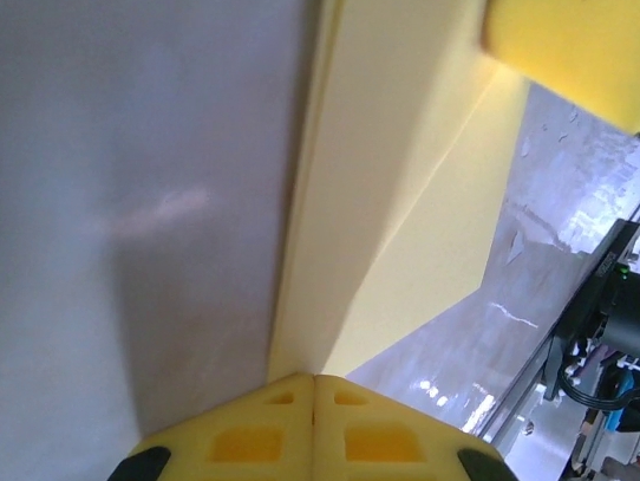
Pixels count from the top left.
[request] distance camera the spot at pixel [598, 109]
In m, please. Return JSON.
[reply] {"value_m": 0.089}
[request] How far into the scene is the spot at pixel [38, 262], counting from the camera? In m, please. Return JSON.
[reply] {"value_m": 0.047}
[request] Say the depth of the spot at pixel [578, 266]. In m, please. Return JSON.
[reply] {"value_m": 0.303}
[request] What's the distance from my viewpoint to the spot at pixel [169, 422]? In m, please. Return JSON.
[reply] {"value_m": 0.070}
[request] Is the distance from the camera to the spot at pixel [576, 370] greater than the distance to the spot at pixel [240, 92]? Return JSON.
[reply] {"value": true}
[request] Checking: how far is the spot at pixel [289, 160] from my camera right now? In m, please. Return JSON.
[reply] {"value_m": 0.070}
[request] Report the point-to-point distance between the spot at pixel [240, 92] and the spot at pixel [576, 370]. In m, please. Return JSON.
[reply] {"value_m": 0.383}
